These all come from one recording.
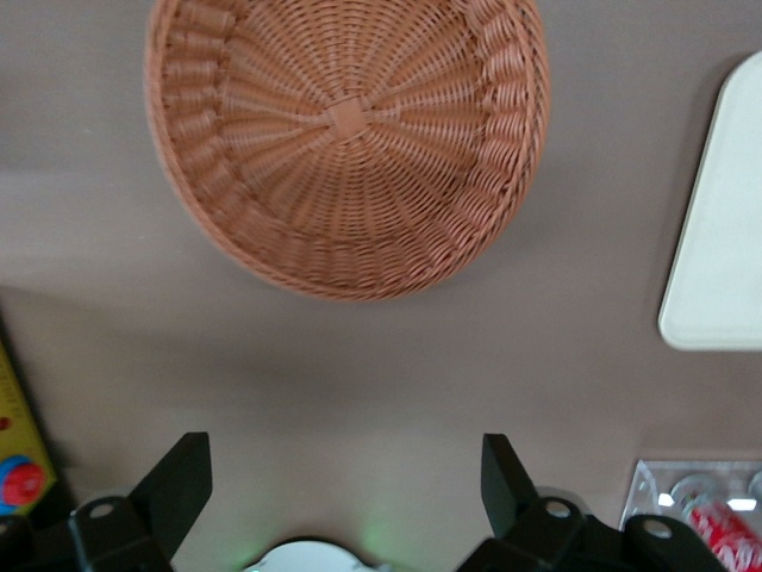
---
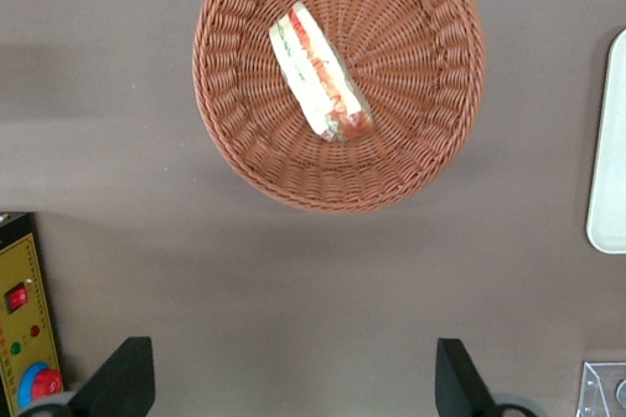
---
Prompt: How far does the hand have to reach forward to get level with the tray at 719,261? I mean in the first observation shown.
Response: 27.0 cm

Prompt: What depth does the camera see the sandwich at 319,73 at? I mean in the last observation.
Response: 43.5 cm

